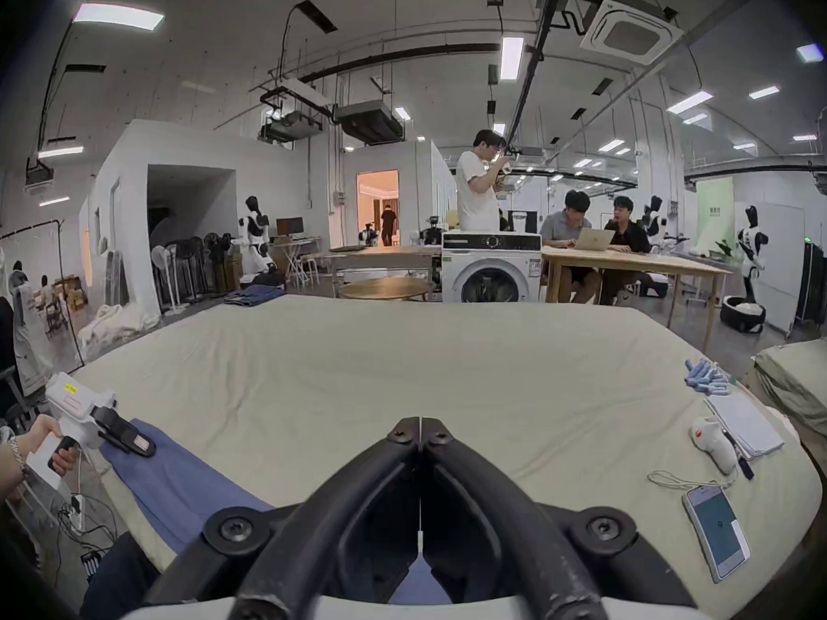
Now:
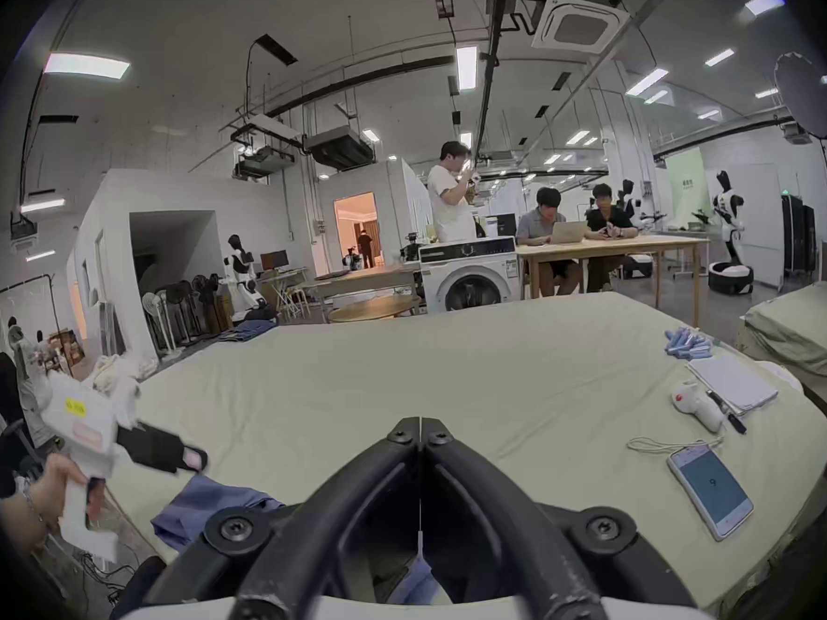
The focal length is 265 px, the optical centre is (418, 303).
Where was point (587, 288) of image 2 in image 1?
[601, 300]
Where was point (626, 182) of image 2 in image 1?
[655, 199]
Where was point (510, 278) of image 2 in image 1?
[531, 277]
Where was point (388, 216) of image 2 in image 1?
[409, 196]
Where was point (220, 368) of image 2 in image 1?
[221, 333]
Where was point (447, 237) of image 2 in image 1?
[470, 225]
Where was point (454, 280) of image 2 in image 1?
[474, 271]
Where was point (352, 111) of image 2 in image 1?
[387, 87]
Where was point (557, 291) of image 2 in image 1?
[572, 297]
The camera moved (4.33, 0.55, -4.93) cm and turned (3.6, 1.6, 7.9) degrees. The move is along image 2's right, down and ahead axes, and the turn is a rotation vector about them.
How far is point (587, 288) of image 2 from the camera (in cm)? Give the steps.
Same point in image 1: (601, 300)
Lens distortion: too large to triangulate
Depth ≈ 209.3 cm
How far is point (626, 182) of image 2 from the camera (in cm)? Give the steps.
Same point in image 1: (655, 199)
Lens distortion: too large to triangulate
Depth ≈ 298.8 cm
